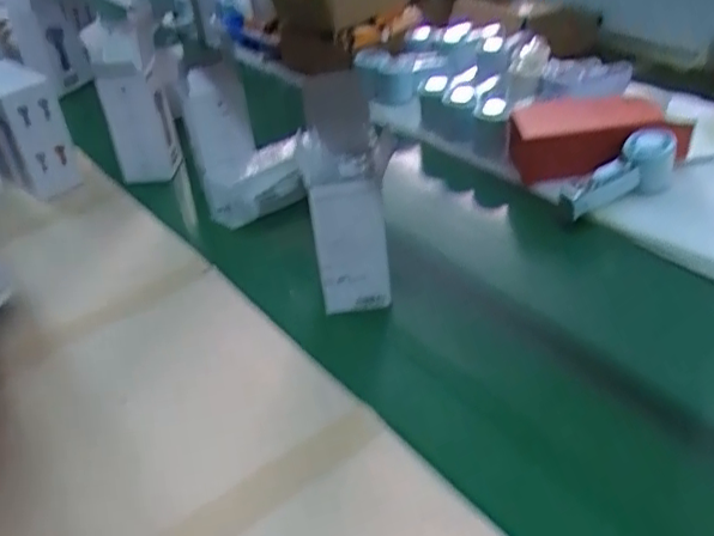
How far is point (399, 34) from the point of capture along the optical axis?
1.400 m

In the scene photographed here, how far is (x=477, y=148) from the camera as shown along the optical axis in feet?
3.732

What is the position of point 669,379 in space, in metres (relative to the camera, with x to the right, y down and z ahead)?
(0.393, 0.141, 0.907)

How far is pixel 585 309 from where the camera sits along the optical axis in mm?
930

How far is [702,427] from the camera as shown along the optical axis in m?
0.902

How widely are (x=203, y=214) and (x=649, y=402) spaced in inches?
25.53

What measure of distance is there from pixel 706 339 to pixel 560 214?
0.232 m

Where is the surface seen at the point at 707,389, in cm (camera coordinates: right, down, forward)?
(43.1, 14.9, 88.6)

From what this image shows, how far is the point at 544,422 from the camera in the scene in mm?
973

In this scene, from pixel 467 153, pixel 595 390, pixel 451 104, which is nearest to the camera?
pixel 595 390

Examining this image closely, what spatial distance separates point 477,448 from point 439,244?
0.943ft

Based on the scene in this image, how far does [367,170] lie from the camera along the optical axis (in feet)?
2.351

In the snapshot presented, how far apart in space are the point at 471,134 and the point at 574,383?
0.405 metres

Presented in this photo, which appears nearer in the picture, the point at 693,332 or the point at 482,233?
the point at 693,332

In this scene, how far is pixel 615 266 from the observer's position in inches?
35.63

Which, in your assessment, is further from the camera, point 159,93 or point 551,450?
point 159,93

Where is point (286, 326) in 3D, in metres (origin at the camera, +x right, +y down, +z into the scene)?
(-0.098, 0.081, 1.007)

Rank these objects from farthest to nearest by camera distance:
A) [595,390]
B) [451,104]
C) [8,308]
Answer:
1. [451,104]
2. [595,390]
3. [8,308]

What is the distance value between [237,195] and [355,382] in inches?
12.32

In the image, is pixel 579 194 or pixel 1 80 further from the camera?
pixel 1 80

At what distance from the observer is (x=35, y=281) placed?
959 millimetres

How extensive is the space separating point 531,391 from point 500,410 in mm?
50

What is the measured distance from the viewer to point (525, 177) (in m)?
0.961
